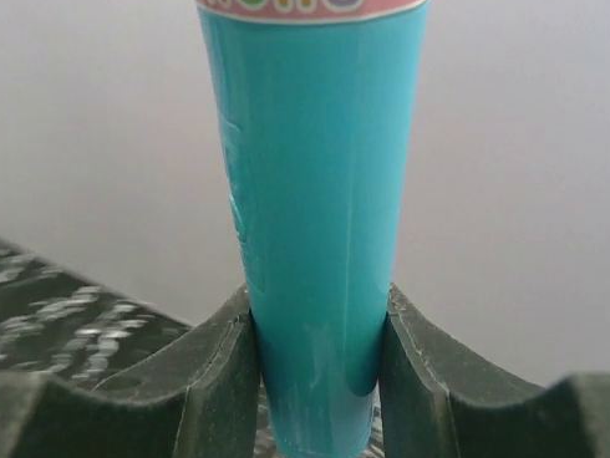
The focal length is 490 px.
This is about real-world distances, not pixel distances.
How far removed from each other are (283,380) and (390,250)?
0.154 ft

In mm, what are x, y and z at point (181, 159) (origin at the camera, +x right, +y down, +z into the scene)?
(-186, -104, 741)

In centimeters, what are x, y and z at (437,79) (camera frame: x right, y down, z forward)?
(15.0, -17.0, 54.5)

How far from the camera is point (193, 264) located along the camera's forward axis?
84.2 cm

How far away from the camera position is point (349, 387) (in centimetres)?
12.5

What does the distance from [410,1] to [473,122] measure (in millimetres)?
526

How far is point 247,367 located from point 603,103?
52.9 centimetres

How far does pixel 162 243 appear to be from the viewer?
843 mm

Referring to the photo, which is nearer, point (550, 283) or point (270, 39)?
point (270, 39)

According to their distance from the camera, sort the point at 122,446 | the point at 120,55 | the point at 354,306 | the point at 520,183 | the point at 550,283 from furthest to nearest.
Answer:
the point at 120,55
the point at 550,283
the point at 520,183
the point at 354,306
the point at 122,446

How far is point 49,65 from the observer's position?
74.0 centimetres

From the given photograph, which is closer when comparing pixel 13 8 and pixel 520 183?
pixel 520 183

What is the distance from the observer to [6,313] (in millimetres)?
849

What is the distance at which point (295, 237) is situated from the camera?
91mm

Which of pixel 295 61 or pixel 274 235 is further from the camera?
pixel 274 235

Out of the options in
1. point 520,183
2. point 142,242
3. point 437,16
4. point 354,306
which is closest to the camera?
point 354,306

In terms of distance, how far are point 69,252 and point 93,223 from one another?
11.3cm

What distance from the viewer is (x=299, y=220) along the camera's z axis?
8.9cm

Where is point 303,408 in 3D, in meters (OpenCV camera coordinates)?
(0.000, 0.048, 0.130)

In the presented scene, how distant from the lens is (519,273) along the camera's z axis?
0.628 metres

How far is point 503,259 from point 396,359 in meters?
0.581

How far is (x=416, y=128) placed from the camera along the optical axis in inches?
23.04
